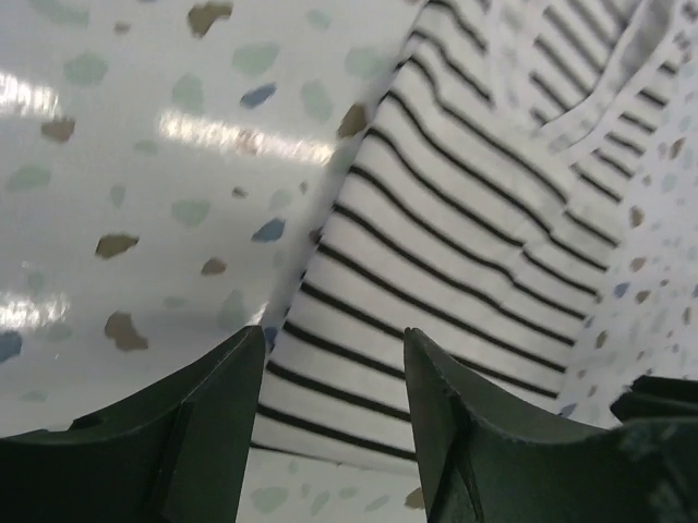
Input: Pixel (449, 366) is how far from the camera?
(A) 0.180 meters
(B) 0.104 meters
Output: B
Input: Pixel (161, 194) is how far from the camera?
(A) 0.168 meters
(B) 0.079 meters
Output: A
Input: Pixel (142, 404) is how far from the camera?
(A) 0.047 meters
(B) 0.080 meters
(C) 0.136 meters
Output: B
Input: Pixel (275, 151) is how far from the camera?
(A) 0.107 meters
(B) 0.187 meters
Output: B
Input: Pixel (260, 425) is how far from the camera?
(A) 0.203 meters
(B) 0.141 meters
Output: A
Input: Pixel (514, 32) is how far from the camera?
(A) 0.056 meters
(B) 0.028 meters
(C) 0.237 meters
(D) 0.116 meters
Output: C
